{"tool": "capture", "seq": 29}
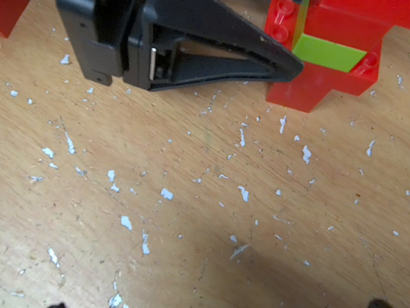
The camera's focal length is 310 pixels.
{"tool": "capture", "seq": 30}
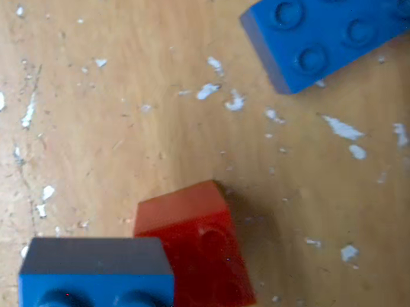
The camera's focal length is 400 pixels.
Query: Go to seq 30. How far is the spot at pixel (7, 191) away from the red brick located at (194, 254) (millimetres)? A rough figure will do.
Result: Around 88 millimeters.
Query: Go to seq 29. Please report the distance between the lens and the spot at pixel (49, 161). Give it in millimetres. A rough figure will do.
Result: It's about 199 millimeters away.
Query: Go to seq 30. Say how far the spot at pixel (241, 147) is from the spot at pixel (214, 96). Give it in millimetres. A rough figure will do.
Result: Straight line: 22 millimeters.
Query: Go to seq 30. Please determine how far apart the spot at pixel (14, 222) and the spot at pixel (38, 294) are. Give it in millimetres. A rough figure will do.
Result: 103 millimeters or so.
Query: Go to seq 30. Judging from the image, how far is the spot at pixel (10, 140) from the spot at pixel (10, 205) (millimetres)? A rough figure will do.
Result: approx 27 millimeters
